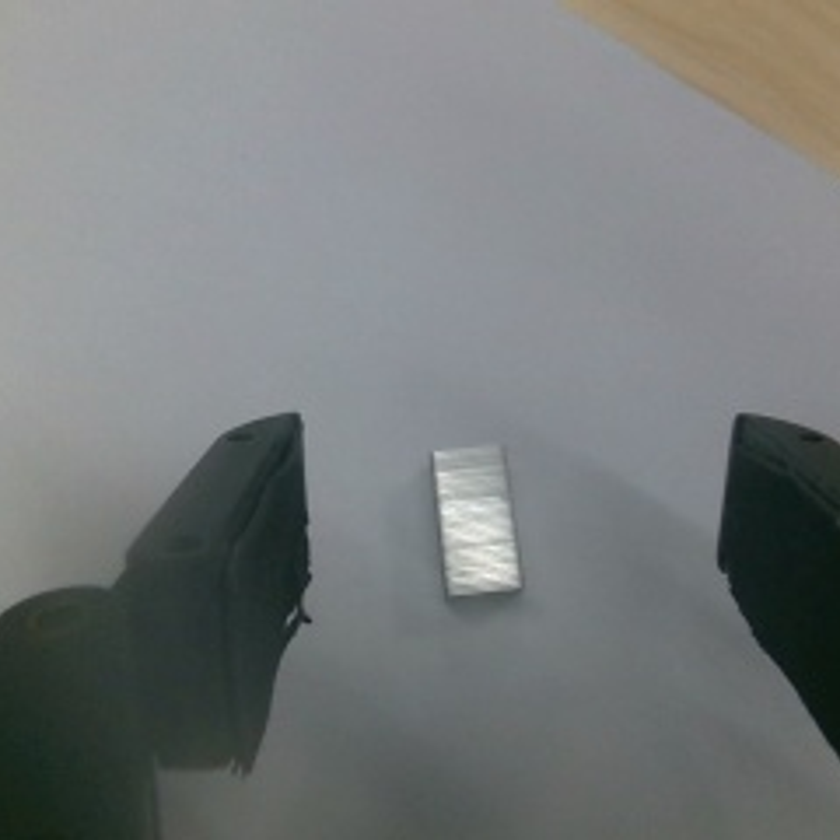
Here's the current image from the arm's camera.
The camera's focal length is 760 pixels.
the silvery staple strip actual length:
0.9 inches
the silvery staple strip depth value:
5.0 inches
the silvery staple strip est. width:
0.4 inches
